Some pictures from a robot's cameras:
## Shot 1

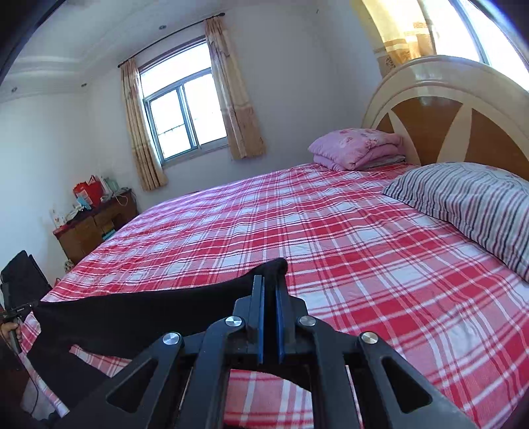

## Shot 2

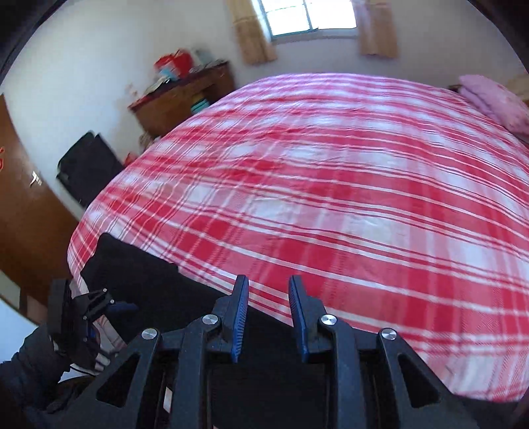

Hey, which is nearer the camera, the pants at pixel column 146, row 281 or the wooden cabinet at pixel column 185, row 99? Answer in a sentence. The nearer one is the pants.
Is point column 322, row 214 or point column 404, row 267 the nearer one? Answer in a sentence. The closer one is point column 404, row 267.
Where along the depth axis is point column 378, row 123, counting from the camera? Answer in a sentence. It's about 41.8 centimeters away.
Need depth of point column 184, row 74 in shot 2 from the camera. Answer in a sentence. Its depth is about 167.9 centimeters.
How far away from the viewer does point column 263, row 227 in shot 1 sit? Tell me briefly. Around 60.4 centimeters.
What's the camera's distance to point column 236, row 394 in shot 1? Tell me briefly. 16.4 centimeters from the camera.
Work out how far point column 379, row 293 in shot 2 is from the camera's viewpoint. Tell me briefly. Roughly 18.9 centimeters from the viewpoint.
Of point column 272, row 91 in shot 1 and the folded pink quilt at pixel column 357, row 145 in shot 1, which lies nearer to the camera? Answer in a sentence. It's the folded pink quilt at pixel column 357, row 145 in shot 1.
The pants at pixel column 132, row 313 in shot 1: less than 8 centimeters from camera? no
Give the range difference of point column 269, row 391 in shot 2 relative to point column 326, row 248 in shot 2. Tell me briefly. Around -9.6 centimeters, I think.
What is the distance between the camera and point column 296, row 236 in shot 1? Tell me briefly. Depth: 50.5 centimeters.
